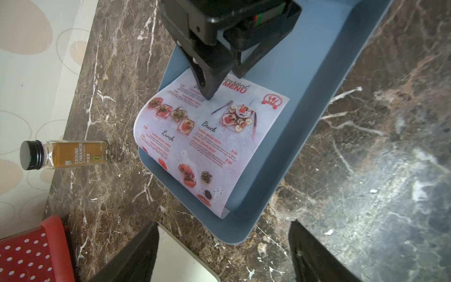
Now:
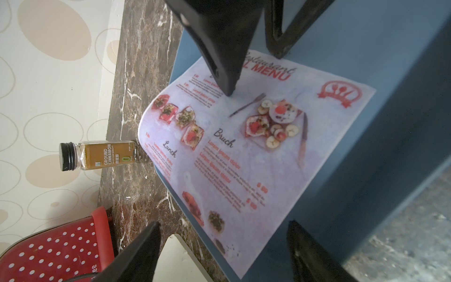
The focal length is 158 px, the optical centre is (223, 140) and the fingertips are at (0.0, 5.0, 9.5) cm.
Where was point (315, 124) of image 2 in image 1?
[260, 118]
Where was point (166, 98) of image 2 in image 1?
[160, 100]
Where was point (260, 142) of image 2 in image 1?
[232, 128]
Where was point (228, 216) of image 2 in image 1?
[214, 171]
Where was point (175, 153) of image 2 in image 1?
[173, 138]
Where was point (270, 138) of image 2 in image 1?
[237, 125]
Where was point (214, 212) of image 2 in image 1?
[205, 172]
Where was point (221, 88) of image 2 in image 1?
[204, 95]
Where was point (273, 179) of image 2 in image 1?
[240, 147]
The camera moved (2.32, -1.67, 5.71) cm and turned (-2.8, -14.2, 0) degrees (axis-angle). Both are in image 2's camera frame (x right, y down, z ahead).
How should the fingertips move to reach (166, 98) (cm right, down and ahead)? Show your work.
Match in image 1: (160, 100)
Lens distortion: small
With the camera's turn undone = (160, 100) rotated by (2.8, 14.2, 0) degrees = (202, 94)
Disparity in x = 202 - 166 = 36 px
Pixels from centre = 202 - 223 = -21 px
Depth = (focal length * move right - pixels from centre * move ahead) / disparity = (158 * 2.32 - (-21) * 5.71) / 36 = (366.56 - (-119.91)) / 36 = 486.47 / 36 = 13.5 cm
Right of the camera: about -4.8 cm
Down from the camera: about -3.4 cm
From the fingertips = (right, down, depth) - fingertips = (-4.8, -3.4, 13.5) - (0.0, 5.0, 9.5) = (-4.8, -8.4, 4.0) cm
Would the fingertips close on that exact spot? no
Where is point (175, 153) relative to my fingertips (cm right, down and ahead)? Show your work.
Match in image 1: (173, 138)
Lens distortion: small
With the camera's turn undone = (173, 138) rotated by (2.8, 14.2, 0) degrees = (214, 130)
Disparity in x = 214 - 175 = 39 px
Pixels from centre = 214 - 223 = -9 px
Depth = (focal length * move right - pixels from centre * move ahead) / disparity = (158 * 2.32 - (-9) * 5.71) / 39 = (366.56 - (-51.39)) / 39 = 417.95 / 39 = 10.7 cm
Right of the camera = (x - centre x) * depth / focal length = (175 - 223) * 10.7 / 158 = -3.3 cm
Down from the camera = (y - centre y) * depth / focal length = (153 - 140) * 10.7 / 158 = 0.9 cm
From the fingertips = (right, down, depth) - fingertips = (-3.3, 0.9, 10.7) - (0.0, 5.0, 9.5) = (-3.3, -4.1, 1.2) cm
Would the fingertips close on that exact spot? no
